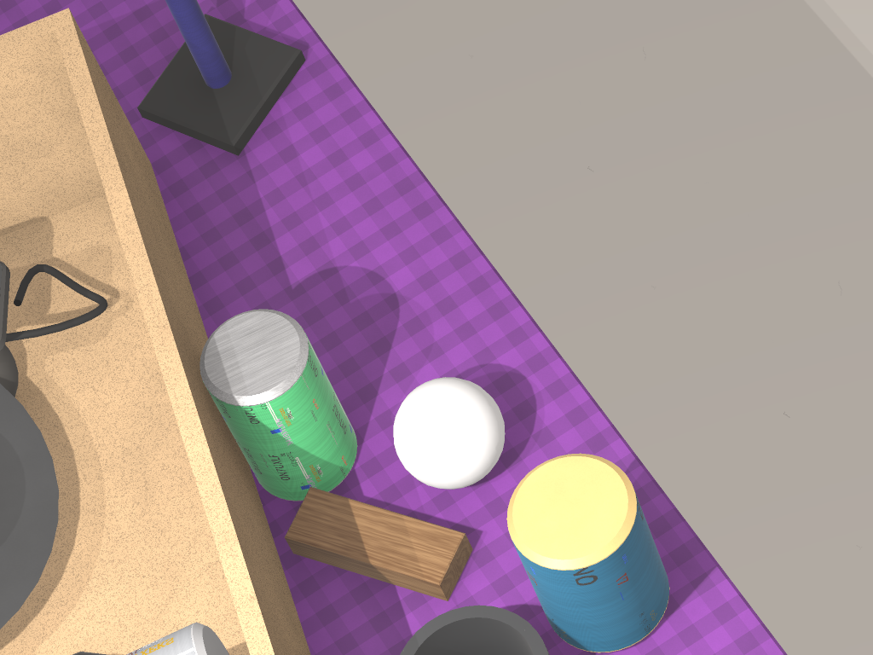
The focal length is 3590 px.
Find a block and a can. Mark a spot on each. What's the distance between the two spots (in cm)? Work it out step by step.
Block: pixel (378, 543), depth ≈ 212.5 cm
Can: pixel (588, 552), depth ≈ 198.6 cm
Difference in the image plane ≈ 11.8 cm
Depth difference = 212.5 - 198.6 = 13.9 cm
Distance = √(difference in the image plane² + depth difference²) = √(11.8² + 13.9²) = 18.2 cm
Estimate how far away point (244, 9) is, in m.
2.396
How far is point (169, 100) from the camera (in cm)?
235.0
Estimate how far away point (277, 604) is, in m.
2.045
